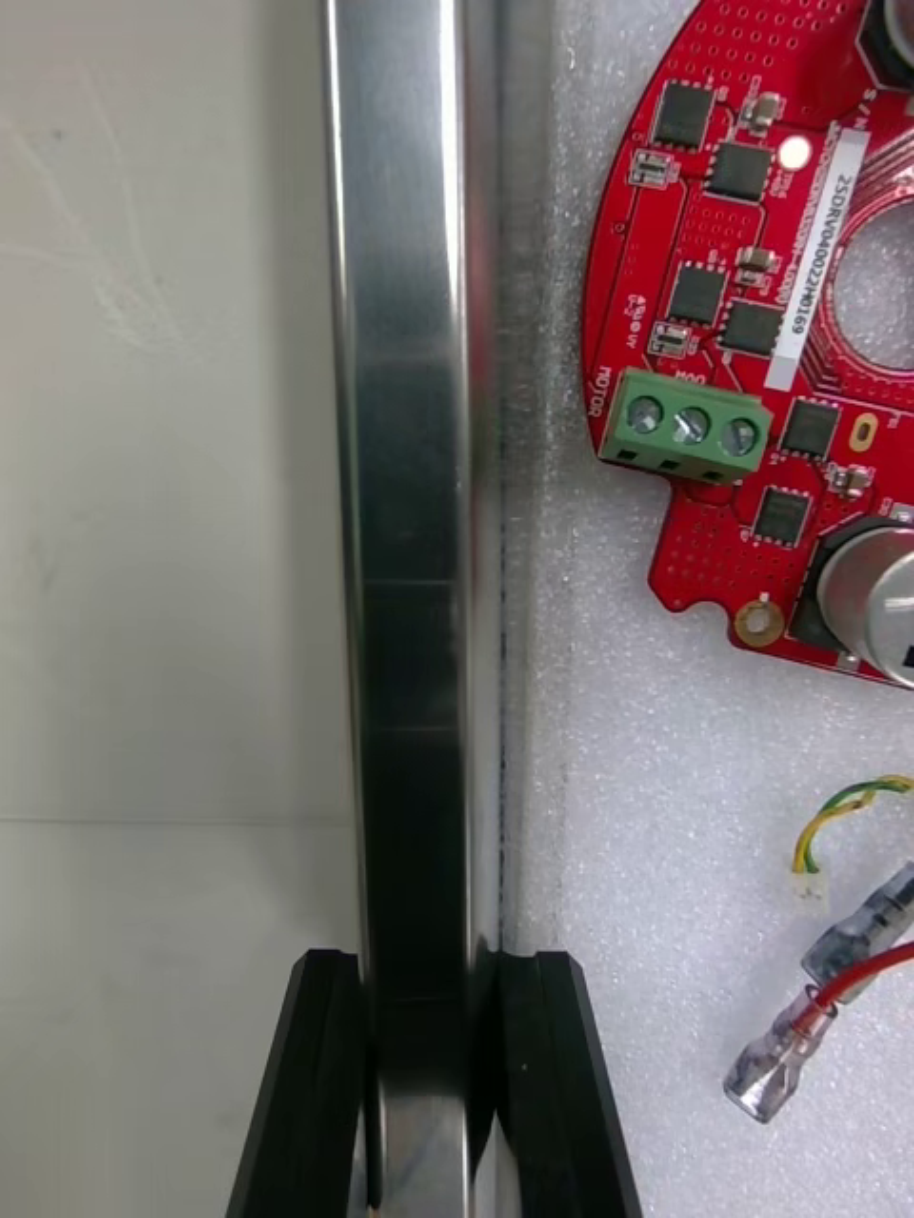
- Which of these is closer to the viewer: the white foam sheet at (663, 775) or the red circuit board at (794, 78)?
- the red circuit board
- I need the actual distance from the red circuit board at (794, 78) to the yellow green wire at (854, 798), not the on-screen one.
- ~9.0cm
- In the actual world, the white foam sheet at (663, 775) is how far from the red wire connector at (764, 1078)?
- ~4.9cm
